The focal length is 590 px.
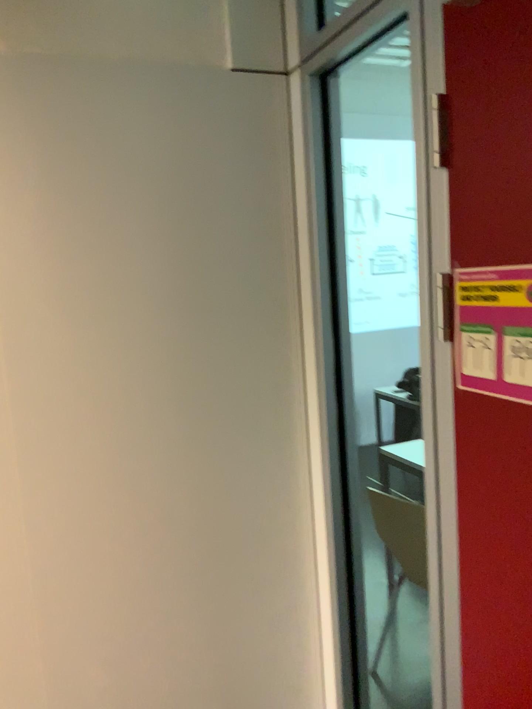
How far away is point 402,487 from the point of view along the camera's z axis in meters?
1.70

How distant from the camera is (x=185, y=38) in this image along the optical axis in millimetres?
1426

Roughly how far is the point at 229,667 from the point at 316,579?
326 mm

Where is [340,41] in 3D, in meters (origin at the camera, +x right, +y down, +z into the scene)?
(0.17, -0.67, 1.29)

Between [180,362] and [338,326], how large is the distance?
42 centimetres

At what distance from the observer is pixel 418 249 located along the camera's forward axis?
1.10 metres

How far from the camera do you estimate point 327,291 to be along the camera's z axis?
152 cm

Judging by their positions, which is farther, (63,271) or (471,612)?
(63,271)

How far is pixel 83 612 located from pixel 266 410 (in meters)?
0.66

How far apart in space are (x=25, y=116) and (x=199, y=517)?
1.04 meters

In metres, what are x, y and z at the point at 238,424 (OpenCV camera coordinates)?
(-0.07, 0.20, 1.54)

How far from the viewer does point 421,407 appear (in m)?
1.14

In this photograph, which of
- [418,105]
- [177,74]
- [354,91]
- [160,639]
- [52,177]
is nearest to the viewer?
[418,105]

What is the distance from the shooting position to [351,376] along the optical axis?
1.56 metres

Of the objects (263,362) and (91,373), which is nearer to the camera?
(91,373)

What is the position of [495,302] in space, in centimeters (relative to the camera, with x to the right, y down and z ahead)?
(36, -7, 92)

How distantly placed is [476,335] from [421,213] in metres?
0.25

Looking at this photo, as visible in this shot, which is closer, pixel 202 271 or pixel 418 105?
pixel 418 105

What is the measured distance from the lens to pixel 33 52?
4.28 ft

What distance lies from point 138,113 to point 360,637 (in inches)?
58.7

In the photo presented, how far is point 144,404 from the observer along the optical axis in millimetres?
1438

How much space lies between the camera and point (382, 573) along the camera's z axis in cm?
170

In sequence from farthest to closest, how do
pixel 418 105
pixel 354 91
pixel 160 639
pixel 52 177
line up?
pixel 354 91
pixel 160 639
pixel 52 177
pixel 418 105
